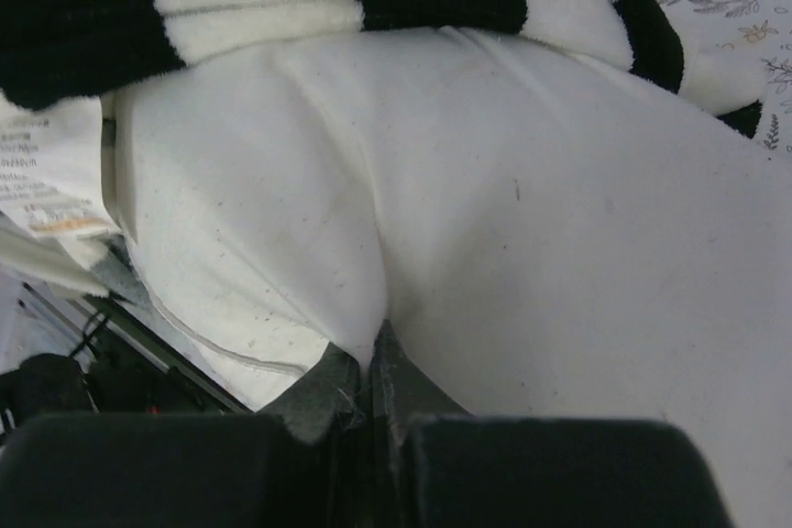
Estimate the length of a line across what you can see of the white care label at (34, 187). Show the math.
Physical size: about 4.6 cm
Edges: (25, 117), (41, 236)
Apparent size = sqrt((41 - 25)^2 + (236 - 117)^2) = 120 px
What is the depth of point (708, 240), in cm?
18.4
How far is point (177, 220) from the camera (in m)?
0.165
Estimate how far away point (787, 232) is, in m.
0.192
